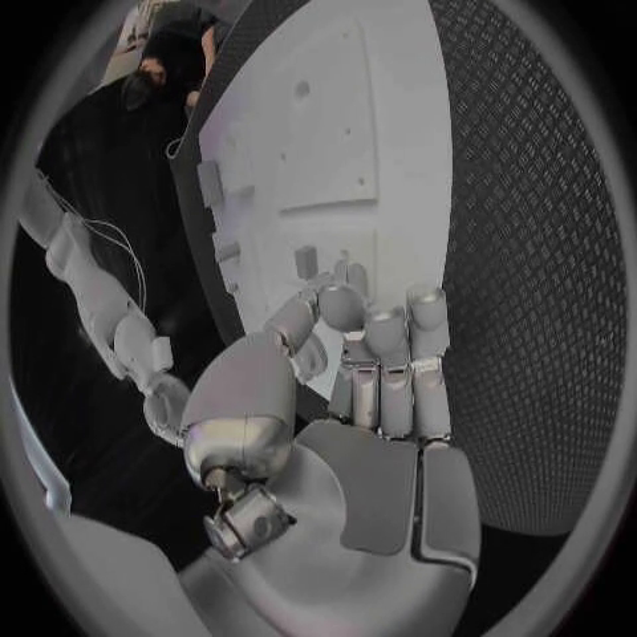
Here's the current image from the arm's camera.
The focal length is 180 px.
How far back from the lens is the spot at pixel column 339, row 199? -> 12.3 cm
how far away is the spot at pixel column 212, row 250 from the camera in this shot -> 36.5 cm
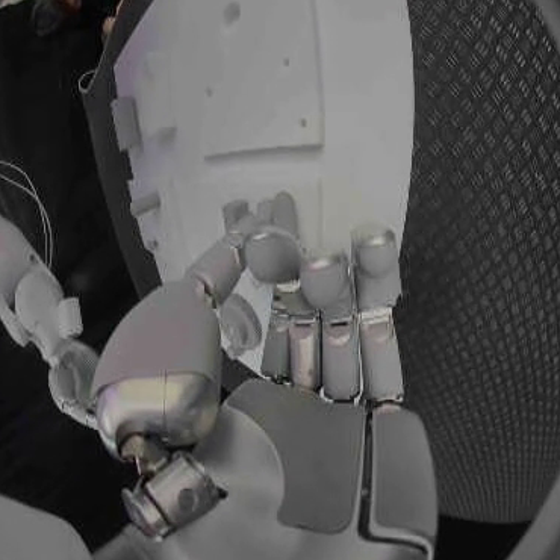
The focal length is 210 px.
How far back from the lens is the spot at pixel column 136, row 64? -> 15.5 cm
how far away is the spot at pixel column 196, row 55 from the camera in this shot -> 11.4 cm
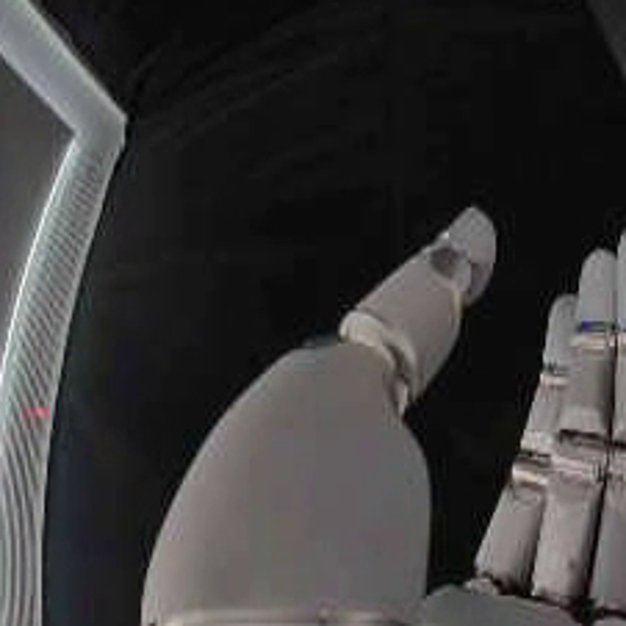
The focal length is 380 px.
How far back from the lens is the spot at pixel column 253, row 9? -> 143.0 cm
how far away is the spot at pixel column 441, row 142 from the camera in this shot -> 83.2 cm
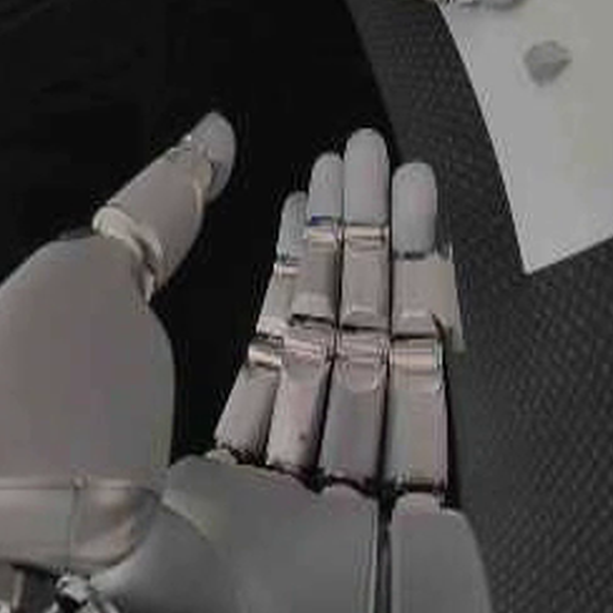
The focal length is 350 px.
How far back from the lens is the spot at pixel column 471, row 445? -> 30.5 cm
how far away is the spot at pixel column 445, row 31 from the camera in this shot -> 24.3 cm
